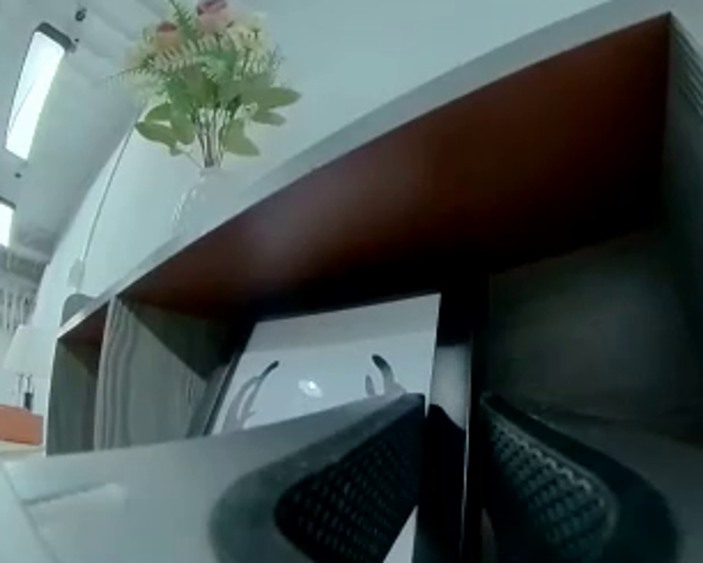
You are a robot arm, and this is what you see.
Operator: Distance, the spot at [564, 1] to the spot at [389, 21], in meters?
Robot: around 0.214 meters
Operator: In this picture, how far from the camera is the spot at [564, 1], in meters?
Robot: around 0.191 meters
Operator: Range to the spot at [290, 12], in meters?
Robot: around 0.590 meters
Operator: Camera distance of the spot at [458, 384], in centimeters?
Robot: around 12.1 centimeters
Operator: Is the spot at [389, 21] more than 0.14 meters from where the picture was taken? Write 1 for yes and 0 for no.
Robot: 1
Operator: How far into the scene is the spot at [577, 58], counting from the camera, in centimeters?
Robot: around 5.6 centimeters
